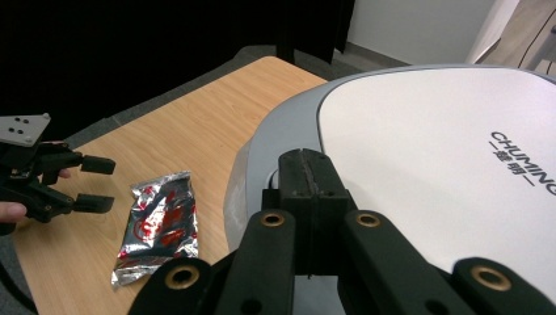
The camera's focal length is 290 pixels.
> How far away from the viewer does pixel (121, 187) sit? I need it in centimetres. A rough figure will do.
I'd estimate 44 centimetres.
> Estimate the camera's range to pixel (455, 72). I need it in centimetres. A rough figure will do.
17 centimetres or so.
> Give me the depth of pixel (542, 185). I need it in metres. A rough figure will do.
Around 0.11 metres.
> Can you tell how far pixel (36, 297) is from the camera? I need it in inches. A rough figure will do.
13 inches or so.
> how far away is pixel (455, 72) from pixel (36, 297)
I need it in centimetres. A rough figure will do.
Around 47 centimetres.
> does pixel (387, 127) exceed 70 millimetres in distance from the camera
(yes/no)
Yes
